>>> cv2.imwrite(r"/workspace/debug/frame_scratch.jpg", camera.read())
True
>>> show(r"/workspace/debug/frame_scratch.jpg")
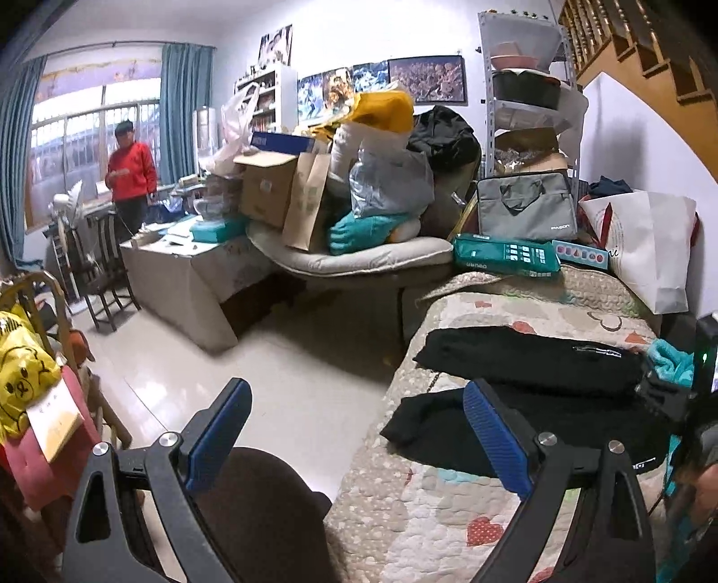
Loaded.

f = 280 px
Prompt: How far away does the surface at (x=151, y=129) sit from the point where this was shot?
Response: about 227.0 centimetres

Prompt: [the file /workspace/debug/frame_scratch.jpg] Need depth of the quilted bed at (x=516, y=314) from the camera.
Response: about 60.1 centimetres

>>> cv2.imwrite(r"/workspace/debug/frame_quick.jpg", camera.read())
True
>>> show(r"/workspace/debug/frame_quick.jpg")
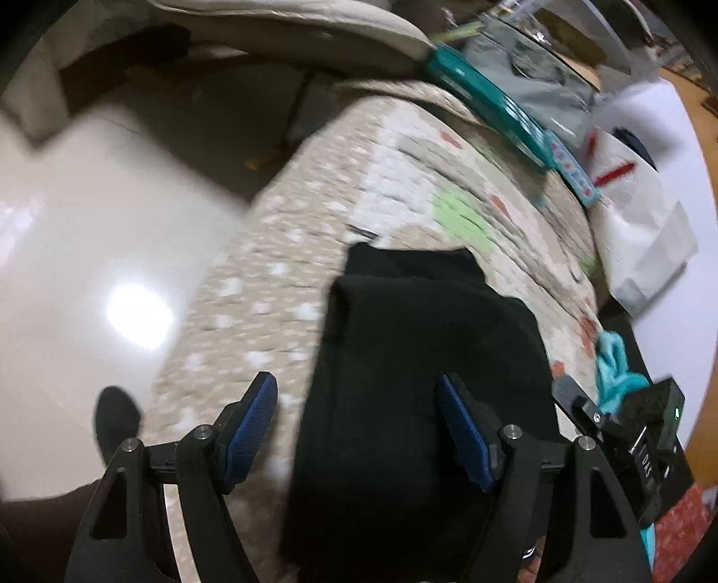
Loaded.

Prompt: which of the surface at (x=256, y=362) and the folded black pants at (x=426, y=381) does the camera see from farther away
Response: the surface at (x=256, y=362)

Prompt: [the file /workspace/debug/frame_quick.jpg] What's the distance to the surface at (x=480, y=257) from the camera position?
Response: about 25.8 centimetres

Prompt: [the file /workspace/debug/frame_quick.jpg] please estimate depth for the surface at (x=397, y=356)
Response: about 11.1 centimetres

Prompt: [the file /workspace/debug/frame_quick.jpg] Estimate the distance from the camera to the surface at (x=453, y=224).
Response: about 25.0 centimetres

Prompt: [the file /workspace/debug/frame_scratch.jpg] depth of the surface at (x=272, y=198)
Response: about 94.7 centimetres

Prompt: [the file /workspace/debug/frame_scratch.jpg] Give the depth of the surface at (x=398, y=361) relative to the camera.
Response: about 91.9 centimetres

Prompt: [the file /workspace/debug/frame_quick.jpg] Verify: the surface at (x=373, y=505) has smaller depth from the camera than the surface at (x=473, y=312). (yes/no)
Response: yes

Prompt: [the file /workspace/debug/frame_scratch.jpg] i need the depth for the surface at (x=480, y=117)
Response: about 181.0 centimetres

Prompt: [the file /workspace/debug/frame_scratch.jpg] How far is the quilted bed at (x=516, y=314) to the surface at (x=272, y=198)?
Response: about 89.5 centimetres

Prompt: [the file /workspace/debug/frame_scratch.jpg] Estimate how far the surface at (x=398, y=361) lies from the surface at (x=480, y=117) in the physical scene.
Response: about 220.9 centimetres

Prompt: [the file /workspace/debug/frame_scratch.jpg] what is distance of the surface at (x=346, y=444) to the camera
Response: about 72.2 centimetres

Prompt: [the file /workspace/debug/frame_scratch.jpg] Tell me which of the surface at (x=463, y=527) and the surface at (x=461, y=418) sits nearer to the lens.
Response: the surface at (x=463, y=527)

